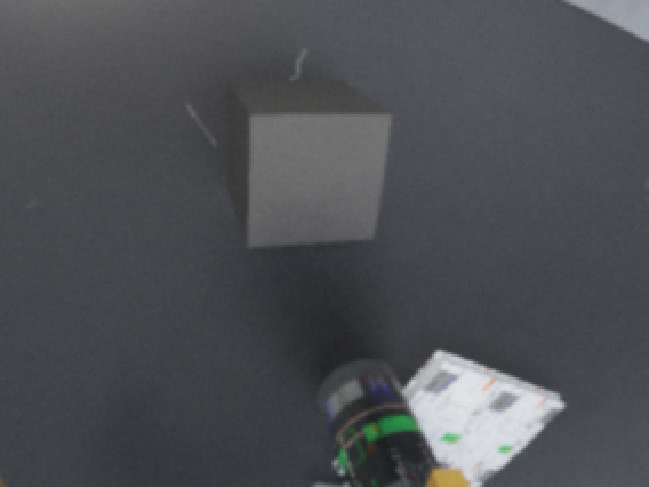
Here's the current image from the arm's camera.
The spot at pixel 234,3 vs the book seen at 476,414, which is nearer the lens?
the spot at pixel 234,3
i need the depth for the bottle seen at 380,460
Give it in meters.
0.272 meters
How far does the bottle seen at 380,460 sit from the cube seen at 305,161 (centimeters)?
17.4 centimeters
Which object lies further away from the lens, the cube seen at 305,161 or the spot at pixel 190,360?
the spot at pixel 190,360
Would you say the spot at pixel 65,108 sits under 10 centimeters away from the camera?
no
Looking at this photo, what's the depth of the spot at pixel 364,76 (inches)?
9.4 inches
